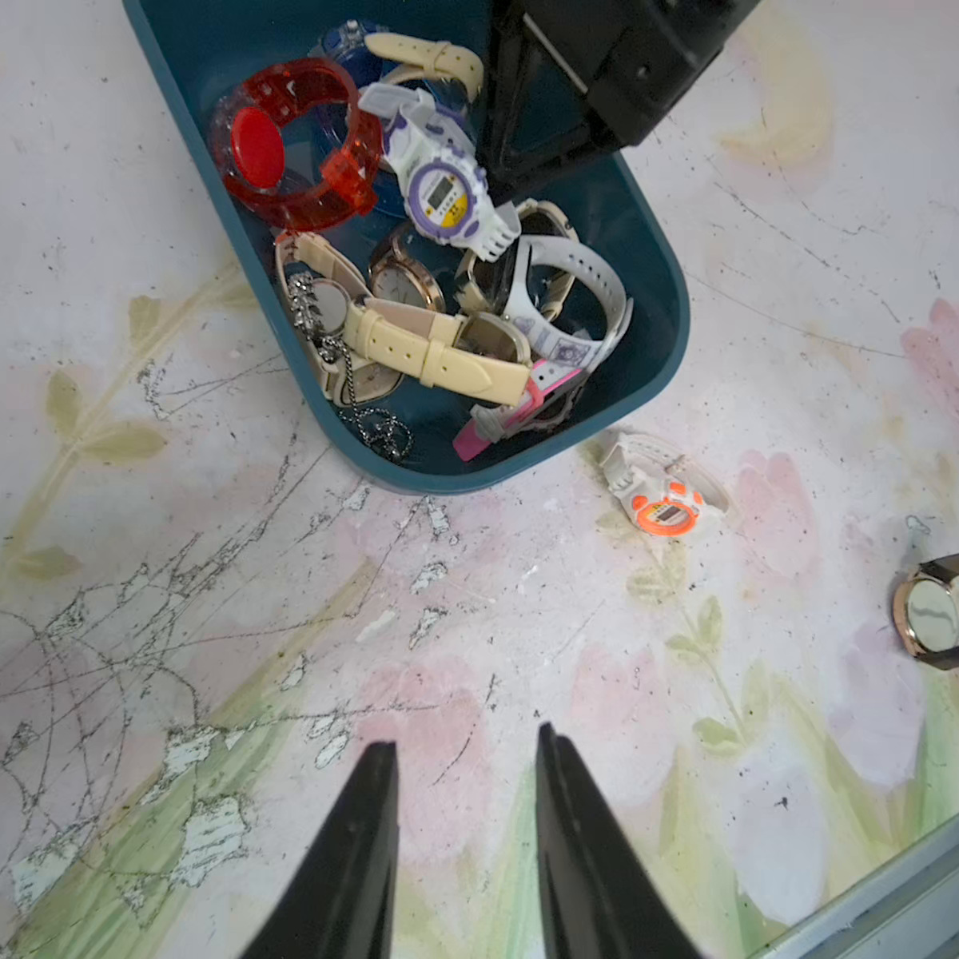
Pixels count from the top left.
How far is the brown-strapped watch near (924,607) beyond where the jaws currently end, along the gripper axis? 178 millimeters
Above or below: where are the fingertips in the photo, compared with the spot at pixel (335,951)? Above
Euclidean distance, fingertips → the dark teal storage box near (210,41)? 295 millimeters
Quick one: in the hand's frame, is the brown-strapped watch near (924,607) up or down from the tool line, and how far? Down 118 millimeters
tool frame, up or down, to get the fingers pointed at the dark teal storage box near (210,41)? Up
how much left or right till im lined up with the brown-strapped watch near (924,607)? Right 262 millimeters
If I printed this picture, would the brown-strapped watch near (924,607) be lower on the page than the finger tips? No
